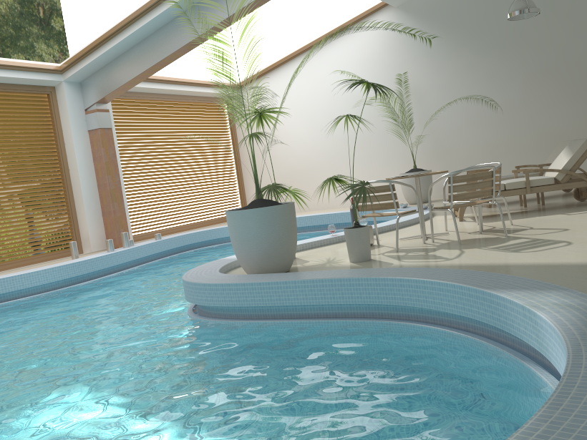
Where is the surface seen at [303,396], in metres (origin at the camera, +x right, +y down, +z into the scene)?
(0.05, 0.92, 3.29)

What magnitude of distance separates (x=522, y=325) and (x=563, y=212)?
4.99m

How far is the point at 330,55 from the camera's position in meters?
14.5

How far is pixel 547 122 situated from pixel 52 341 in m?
10.2

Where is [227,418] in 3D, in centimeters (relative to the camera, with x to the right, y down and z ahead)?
(-33, 99, 312)

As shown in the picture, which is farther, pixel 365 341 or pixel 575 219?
pixel 575 219

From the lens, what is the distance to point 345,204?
48.4ft

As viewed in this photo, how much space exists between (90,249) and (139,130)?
10.4 feet

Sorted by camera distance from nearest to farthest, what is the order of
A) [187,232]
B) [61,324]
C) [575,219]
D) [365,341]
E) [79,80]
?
[365,341] → [61,324] → [575,219] → [79,80] → [187,232]

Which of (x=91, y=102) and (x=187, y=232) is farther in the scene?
(x=187, y=232)

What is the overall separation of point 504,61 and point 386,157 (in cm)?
314

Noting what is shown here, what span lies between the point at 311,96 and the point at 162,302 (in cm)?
909

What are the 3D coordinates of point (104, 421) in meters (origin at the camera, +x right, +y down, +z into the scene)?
(-0.99, 1.06, 3.33)

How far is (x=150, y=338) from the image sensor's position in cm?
513

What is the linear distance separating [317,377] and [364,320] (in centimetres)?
123

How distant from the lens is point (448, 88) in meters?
13.2

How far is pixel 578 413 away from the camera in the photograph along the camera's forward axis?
1841mm

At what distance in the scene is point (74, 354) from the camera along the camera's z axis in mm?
4954

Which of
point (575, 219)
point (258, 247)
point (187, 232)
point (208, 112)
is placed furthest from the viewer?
point (208, 112)

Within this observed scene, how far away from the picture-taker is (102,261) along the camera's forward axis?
975 cm

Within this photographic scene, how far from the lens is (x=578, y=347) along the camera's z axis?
2435 millimetres

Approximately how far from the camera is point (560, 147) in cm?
1037

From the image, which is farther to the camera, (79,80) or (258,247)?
(79,80)
